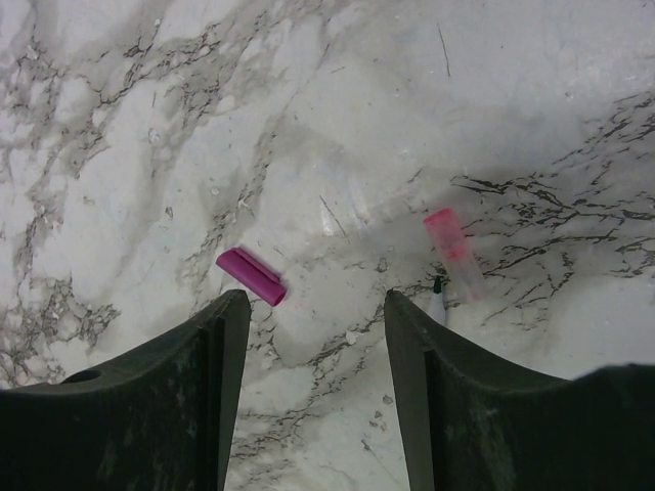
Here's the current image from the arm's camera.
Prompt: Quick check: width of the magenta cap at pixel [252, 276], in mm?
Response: 16 millimeters.

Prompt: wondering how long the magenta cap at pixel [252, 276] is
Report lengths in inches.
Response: 1.6 inches.

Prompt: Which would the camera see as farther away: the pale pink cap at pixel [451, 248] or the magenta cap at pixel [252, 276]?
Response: The magenta cap.

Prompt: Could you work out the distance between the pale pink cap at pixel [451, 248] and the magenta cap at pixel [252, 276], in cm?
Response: 10.5 centimeters.

